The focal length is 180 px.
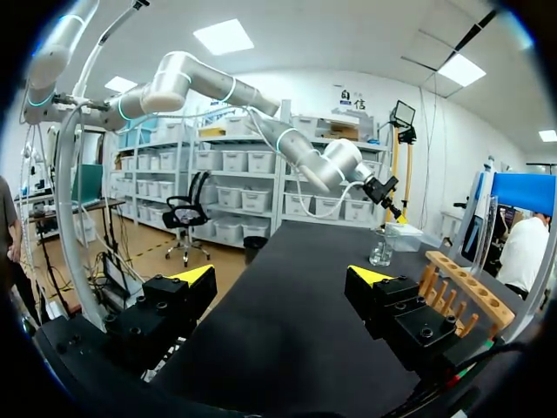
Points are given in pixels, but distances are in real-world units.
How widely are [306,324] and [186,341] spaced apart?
16.1cm

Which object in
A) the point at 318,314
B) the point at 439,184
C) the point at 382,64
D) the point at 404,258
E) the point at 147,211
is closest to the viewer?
the point at 318,314

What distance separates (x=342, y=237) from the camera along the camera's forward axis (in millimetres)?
617

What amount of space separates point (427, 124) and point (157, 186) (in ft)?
13.578

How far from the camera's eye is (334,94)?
7.026 feet

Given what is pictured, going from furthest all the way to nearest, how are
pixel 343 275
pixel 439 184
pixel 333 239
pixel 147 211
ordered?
pixel 147 211
pixel 439 184
pixel 333 239
pixel 343 275

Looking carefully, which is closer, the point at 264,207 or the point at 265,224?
the point at 264,207

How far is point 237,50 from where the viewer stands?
179.4 centimetres

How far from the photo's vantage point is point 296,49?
68.40 inches

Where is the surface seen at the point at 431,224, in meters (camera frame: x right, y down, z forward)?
(2.218, 0.309, 2.049)

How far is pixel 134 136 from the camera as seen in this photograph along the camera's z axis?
2360 mm

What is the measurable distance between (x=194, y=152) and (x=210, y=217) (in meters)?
0.899

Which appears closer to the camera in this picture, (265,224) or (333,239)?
(333,239)

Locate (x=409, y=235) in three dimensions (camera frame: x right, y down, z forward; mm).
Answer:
(395, 99, 463)

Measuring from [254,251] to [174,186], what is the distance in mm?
1467

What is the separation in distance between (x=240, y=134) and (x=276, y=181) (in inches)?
27.30

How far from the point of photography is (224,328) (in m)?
0.189

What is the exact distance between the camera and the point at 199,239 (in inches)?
91.82

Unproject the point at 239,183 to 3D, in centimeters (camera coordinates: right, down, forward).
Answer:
(-55.7, -26.7, 238.4)

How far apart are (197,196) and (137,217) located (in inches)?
74.65

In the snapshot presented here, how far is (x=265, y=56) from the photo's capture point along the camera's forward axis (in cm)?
193.7

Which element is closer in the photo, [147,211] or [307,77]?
[307,77]

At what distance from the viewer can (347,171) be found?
50.5cm
